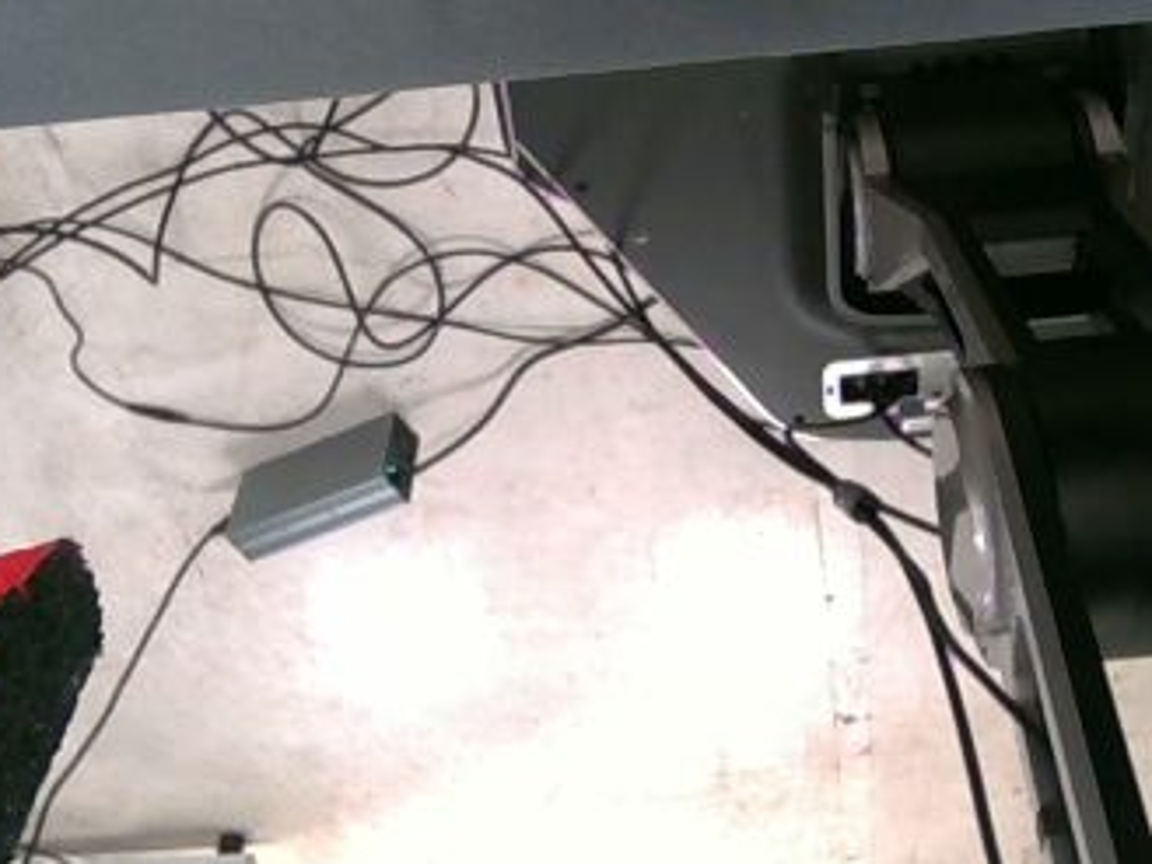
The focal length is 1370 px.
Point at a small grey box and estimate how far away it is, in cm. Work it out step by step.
Location: (292, 498)
Edge pixels: (230, 520), (414, 451)
Size in the image = √((414 - 230)² + (520 - 451)²) = 197 px
Actual size ≈ 21.2 cm
Distance from the camera = focal length × actual size / size in the image = 1370 × 21.2 / 197 = 147.4 cm
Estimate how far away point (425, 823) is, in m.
1.94
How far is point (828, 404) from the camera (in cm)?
103.5
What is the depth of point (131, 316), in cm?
137.0
